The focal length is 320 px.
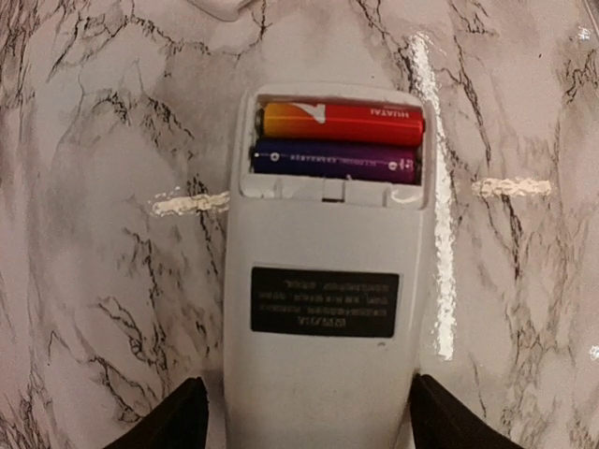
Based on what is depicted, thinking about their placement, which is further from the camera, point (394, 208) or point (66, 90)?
point (66, 90)

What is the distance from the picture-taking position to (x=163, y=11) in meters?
0.095

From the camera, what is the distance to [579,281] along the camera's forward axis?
8.9 cm

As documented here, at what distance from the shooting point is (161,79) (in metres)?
0.096

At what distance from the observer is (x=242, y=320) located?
0.258 ft

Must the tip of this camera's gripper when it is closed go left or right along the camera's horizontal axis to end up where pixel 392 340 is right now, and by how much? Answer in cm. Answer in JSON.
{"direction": "right", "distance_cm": 2.2}

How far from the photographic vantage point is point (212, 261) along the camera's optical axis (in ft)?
0.317

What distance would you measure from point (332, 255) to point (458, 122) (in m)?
0.061

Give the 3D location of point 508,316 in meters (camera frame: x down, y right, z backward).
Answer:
(0.030, 0.071, -0.092)

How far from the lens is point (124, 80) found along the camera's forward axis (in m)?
0.096

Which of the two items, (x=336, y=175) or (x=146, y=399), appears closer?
(x=336, y=175)

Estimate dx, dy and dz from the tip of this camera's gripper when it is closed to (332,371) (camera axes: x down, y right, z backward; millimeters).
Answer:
(-16, 6, 15)

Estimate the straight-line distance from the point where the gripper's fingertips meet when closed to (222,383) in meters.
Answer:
0.030

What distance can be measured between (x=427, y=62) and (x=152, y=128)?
96mm

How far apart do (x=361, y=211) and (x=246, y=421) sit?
68mm

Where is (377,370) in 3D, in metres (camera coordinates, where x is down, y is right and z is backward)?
(0.037, 0.019, -0.078)

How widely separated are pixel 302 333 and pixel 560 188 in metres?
0.103

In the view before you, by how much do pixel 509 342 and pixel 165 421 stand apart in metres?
0.112

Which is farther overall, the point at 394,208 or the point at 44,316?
the point at 44,316

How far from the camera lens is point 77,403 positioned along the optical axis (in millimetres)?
103

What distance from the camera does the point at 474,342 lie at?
0.304 ft

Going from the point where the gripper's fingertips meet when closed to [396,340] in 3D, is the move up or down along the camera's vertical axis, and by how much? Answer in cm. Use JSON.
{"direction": "up", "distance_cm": 2.5}

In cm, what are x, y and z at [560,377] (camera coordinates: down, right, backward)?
(6.0, 10.4, -9.1)

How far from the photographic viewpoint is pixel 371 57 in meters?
0.091

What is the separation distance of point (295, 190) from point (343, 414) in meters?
0.064
